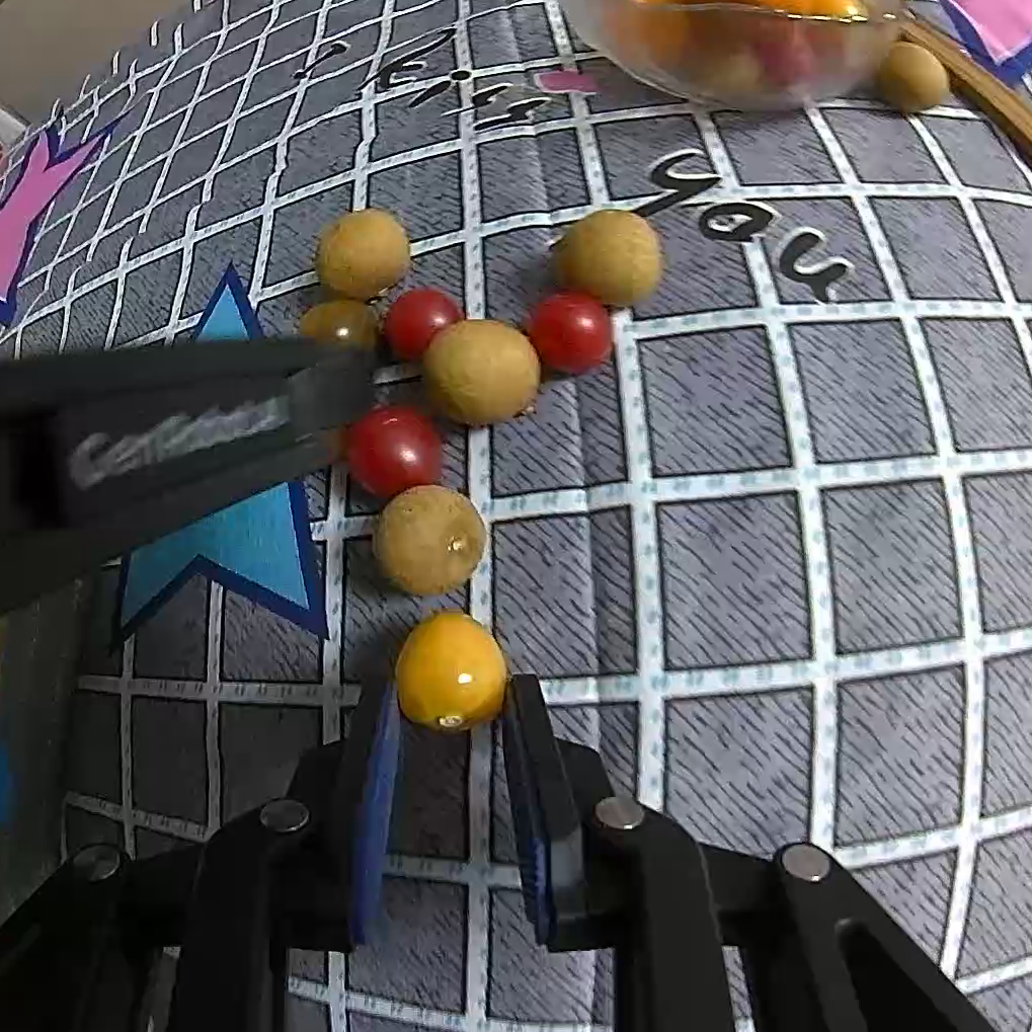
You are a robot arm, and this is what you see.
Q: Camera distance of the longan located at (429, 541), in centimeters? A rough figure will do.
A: 12 cm.
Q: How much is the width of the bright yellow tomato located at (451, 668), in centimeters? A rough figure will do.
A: 2 cm.
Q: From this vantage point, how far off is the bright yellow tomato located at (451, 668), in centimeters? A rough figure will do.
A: 11 cm.
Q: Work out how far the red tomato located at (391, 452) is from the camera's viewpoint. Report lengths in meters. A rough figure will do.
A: 0.13 m.
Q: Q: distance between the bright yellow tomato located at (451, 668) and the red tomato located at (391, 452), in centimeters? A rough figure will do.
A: 5 cm.
